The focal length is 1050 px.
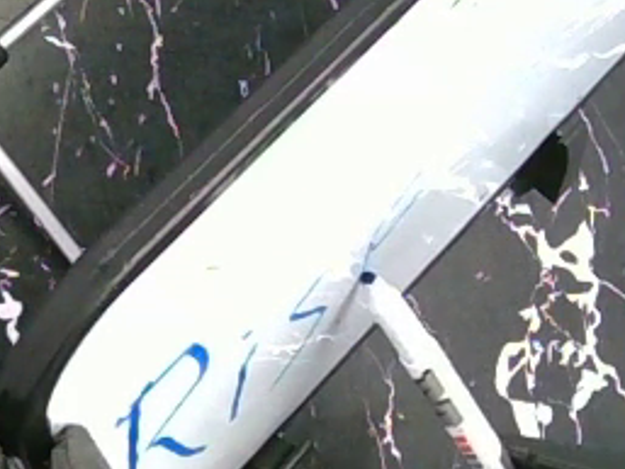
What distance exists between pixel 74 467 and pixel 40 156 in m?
0.210

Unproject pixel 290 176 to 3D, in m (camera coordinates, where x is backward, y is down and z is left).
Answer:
(-0.148, -0.008, 0.004)

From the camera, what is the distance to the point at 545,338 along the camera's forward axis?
0.422m

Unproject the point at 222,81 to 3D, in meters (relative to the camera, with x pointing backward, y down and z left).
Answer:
(-0.350, -0.050, 0.030)

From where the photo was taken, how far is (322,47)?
0.448ft

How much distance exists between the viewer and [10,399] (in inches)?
4.78

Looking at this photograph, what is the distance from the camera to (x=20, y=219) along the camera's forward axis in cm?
30.7

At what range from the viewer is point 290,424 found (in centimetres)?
35.6

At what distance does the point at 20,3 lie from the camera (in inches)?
12.21

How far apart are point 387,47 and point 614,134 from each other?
1.035 feet

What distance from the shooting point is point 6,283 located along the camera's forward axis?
0.303 metres

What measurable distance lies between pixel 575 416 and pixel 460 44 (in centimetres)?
27.6

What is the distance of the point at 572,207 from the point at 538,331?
49mm

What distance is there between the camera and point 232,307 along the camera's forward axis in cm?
17.0

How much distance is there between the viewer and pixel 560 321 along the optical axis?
1.399ft

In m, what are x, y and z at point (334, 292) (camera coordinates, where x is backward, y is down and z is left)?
(-0.239, 0.013, -0.004)
